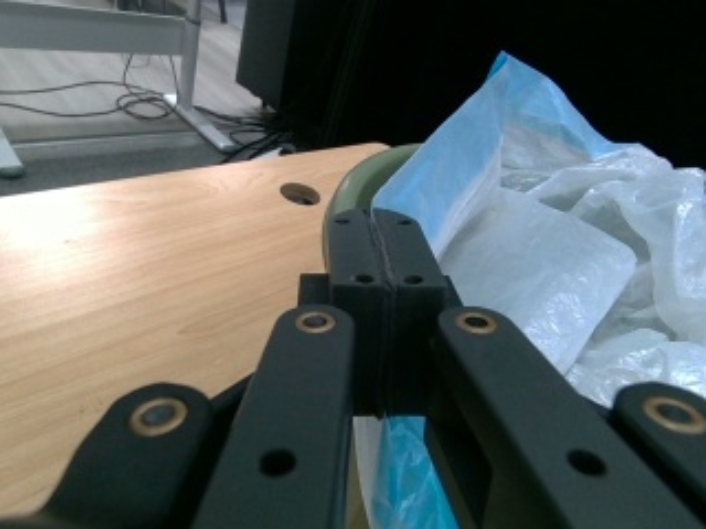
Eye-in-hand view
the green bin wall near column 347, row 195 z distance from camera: 18.0cm
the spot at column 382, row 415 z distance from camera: 9.4cm
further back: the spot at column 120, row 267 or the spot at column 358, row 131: The spot at column 358, row 131
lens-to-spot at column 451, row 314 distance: 8.3cm
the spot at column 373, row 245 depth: 10.8cm
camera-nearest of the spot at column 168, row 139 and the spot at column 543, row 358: The spot at column 543, row 358
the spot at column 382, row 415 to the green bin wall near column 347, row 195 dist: 10.4cm
